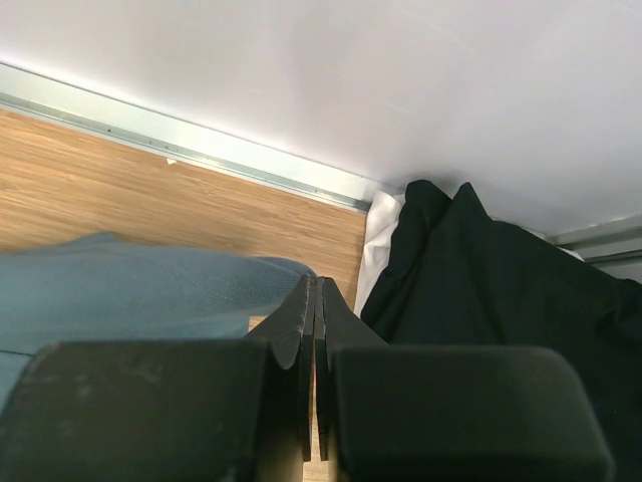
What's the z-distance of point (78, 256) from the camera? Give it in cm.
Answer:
From where the picture was taken, point (78, 256) is about 26.1 cm away.
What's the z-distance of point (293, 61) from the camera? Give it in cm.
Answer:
From where the picture was taken, point (293, 61) is about 21.1 cm away.
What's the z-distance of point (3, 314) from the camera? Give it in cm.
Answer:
From where the picture was taken, point (3, 314) is about 25.0 cm away.
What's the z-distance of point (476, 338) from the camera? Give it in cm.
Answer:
From where the picture was taken, point (476, 338) is about 26.1 cm away.
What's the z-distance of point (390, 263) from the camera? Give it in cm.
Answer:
From where the picture was taken, point (390, 263) is about 28.1 cm away.
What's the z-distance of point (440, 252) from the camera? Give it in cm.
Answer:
From where the picture was taken, point (440, 252) is about 27.2 cm away.
